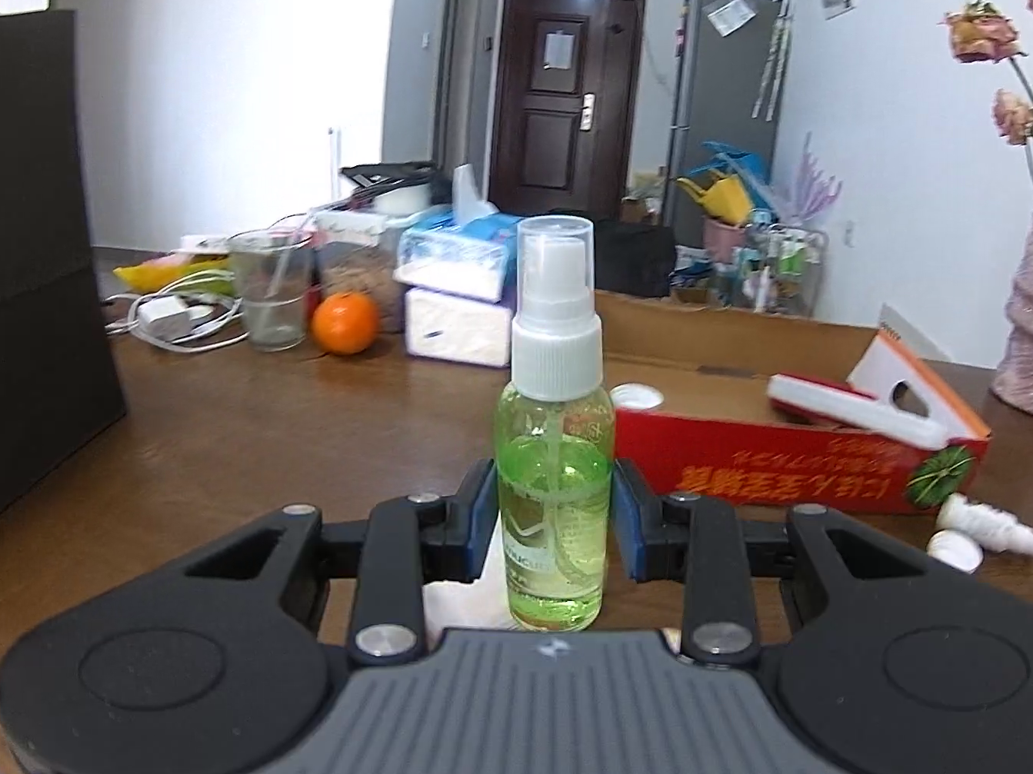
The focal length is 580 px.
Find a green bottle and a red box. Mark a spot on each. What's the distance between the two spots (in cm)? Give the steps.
Green bottle: pixel (557, 413), depth: about 13.0 cm
Red box: pixel (714, 437), depth: about 34.2 cm
Offset across the image: about 10.8 cm
Depth offset = 34.2 - 13.0 = 21.2 cm
Distance = sqrt(offset across the image^2 + depth offset^2) = sqrt(10.8^2 + 21.2^2) = 23.8 cm
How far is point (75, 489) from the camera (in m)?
0.28
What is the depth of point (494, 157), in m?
4.77
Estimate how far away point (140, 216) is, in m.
2.90
